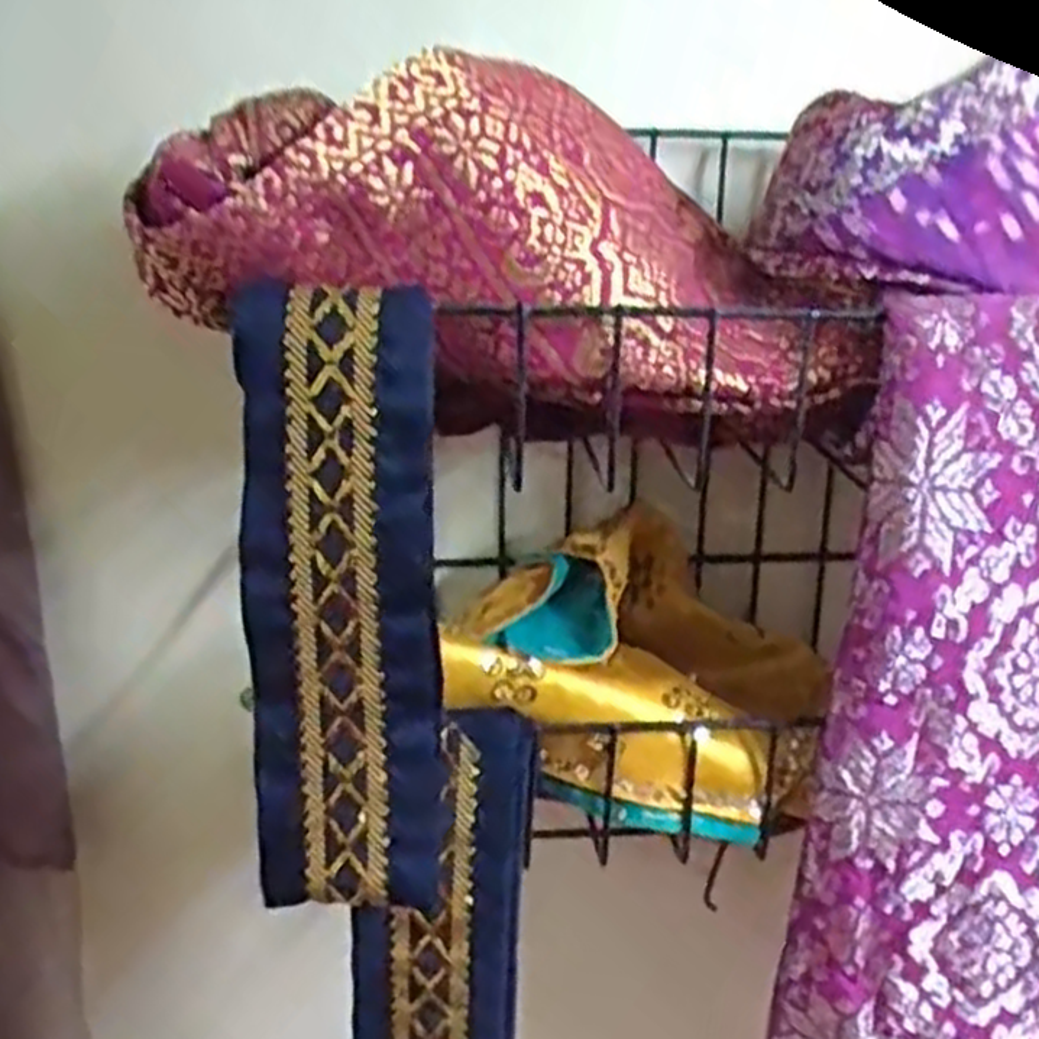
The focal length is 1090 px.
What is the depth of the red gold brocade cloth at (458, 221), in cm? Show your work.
Opposite edges: (175, 136), (852, 428)
Real size ≈ 21.5 cm
Size in the image = √((852 − 175)² + (428 − 136)²) = 737 px
Distance = focal length × real size / size in the image = 1090 × 21.5 / 737 = 31.8 cm
